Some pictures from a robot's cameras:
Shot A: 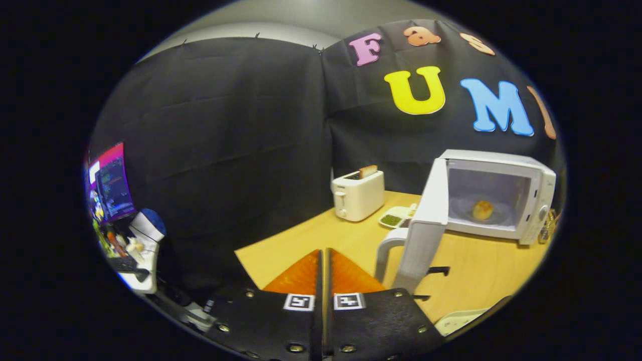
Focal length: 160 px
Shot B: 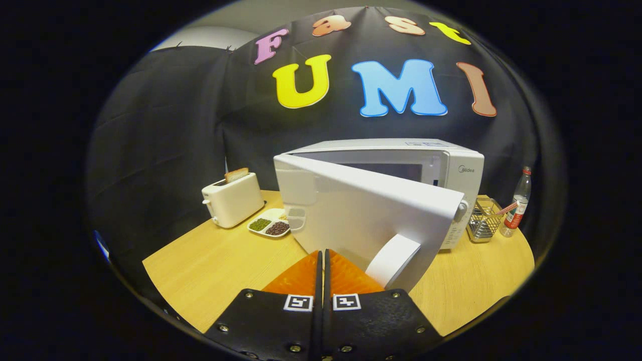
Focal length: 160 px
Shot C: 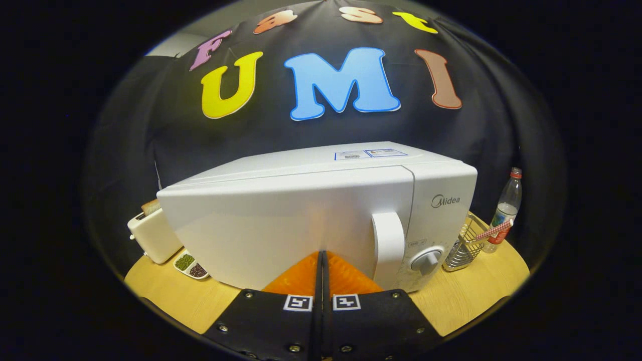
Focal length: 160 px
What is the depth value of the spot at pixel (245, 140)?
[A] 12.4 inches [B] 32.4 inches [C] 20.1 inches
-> C
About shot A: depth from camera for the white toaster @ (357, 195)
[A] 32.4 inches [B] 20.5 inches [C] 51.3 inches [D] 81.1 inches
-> B
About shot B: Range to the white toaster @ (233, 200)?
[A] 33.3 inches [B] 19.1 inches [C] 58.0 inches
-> B
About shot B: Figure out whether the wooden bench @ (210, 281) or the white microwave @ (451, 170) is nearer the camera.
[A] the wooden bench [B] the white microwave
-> B
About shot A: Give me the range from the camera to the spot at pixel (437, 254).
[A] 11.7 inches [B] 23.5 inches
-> A
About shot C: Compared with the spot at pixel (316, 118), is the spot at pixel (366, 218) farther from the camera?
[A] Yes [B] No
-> B
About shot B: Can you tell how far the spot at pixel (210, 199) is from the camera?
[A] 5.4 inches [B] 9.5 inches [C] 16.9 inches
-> C
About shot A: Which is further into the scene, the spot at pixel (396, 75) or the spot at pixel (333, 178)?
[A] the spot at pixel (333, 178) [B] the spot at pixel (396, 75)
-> A
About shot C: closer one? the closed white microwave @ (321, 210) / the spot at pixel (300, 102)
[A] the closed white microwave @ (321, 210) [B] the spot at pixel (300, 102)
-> A
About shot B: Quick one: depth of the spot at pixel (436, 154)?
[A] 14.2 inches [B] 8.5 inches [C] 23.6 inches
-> B
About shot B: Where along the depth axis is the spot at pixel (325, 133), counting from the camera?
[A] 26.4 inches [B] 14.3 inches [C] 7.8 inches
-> A
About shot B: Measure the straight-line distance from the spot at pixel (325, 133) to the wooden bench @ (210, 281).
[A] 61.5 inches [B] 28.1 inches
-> B
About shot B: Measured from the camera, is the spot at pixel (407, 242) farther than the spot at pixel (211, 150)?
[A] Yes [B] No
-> B
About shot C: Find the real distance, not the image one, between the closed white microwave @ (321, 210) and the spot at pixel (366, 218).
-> 1.4 inches
